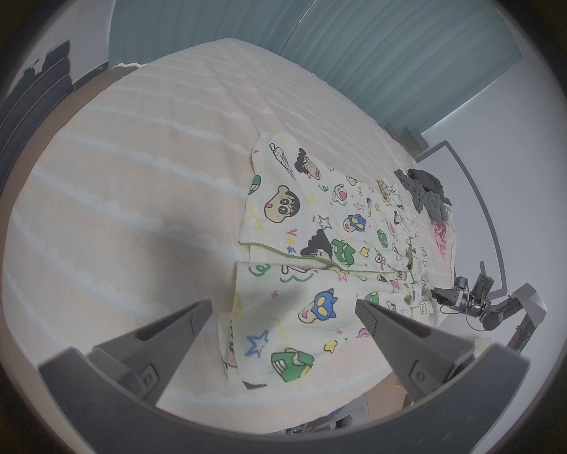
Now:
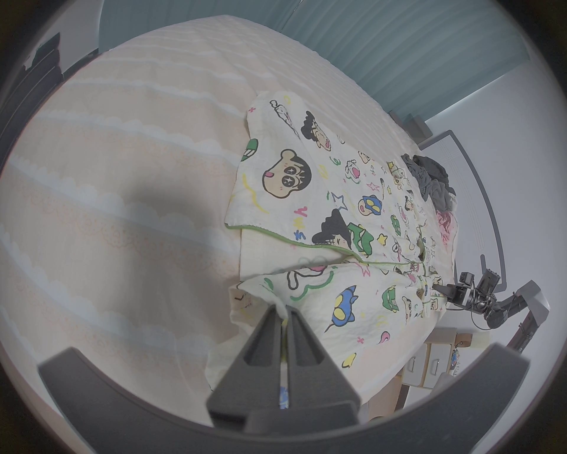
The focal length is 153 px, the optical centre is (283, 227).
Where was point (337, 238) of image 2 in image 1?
[320, 251]
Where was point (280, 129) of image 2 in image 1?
[277, 169]
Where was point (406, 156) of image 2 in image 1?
[399, 171]
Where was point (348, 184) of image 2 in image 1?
[334, 206]
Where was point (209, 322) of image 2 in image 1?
[226, 309]
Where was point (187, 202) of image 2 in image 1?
[211, 226]
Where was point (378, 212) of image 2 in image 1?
[362, 228]
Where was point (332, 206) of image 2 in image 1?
[317, 227]
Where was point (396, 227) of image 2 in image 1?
[382, 240]
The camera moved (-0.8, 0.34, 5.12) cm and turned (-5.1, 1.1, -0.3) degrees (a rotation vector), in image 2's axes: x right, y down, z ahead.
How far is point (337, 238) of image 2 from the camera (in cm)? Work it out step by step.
In image 1: (320, 251)
Lens distortion: small
Corrected for the turn = (320, 251) rotated by (5.1, -1.1, 0.3) degrees = (316, 237)
Parallax in x = 316 - 337 = -21 px
Pixels from centre = 316 - 283 = 33 px
Depth = (focal length × move right - pixels from centre × move ahead) / parallax = (153 × (-0.8) - 33 × 5.12) / (-21) = (-122.4 - 168.96) / (-21) = -291.36 / (-21) = 13.9 cm
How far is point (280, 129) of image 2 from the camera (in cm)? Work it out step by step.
In image 1: (277, 169)
Lens distortion: too large to triangulate
Depth ≈ 13.5 cm
